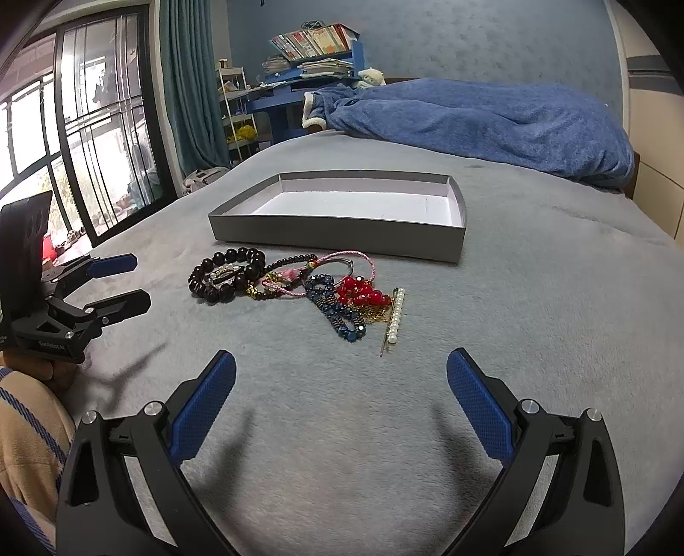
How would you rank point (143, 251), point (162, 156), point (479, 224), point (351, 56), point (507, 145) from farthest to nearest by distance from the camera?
point (162, 156), point (351, 56), point (507, 145), point (143, 251), point (479, 224)

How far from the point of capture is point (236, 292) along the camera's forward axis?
0.737 ft

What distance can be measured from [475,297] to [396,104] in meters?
1.02

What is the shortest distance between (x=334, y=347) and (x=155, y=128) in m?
2.31

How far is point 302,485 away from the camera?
97 mm

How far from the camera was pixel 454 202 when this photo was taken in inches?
11.96

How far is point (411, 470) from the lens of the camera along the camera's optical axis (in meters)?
0.10

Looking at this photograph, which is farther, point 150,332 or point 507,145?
point 507,145

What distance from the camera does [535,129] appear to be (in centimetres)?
62.9

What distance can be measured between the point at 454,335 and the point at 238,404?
0.15 metres

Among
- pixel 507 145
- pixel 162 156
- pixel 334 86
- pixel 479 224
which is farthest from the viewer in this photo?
pixel 162 156

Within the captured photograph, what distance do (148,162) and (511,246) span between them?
7.970ft

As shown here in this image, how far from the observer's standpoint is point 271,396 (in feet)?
0.46

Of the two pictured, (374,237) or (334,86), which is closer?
(374,237)

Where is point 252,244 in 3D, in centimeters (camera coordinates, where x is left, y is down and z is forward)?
(10.1, -4.2, 29.4)

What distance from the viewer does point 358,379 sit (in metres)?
0.15

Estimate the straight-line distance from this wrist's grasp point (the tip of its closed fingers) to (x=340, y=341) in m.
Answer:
0.04

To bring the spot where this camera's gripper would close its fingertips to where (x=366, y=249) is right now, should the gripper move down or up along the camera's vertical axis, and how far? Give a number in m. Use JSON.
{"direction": "up", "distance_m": 0.066}

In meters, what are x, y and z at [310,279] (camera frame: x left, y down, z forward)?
(0.024, -0.001, 0.220)

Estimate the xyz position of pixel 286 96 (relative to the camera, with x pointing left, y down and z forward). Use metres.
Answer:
(0.329, -1.155, 1.333)

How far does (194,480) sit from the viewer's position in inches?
3.67

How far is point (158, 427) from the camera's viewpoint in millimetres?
55

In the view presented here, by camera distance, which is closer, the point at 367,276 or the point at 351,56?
the point at 367,276

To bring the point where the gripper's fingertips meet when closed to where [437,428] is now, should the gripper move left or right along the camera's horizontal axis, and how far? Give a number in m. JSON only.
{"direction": "right", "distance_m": 0.051}

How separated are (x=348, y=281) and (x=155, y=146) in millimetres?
2258

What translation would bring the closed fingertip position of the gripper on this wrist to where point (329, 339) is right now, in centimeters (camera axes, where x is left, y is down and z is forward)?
(0.7, 0.3, 4.5)

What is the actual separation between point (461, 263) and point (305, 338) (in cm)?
16.1
